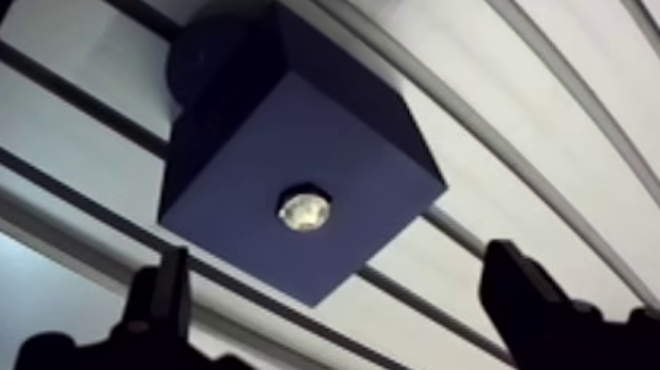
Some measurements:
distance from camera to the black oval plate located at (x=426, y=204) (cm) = not in frame
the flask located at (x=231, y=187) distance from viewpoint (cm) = not in view
pixel (x=473, y=235) camera range (cm) = 34
depth to the blue block located at (x=260, y=138) (cm) = 19
